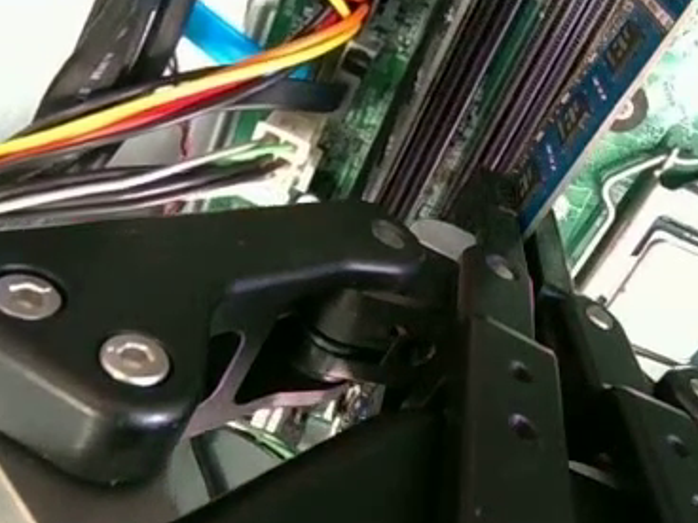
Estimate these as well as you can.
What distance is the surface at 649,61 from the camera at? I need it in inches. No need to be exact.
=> 5
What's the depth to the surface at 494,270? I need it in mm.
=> 123
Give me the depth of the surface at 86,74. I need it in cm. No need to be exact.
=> 13
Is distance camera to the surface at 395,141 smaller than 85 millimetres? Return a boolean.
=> False
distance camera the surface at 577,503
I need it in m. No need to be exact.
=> 0.09
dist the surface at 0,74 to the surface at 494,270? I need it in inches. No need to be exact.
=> 6
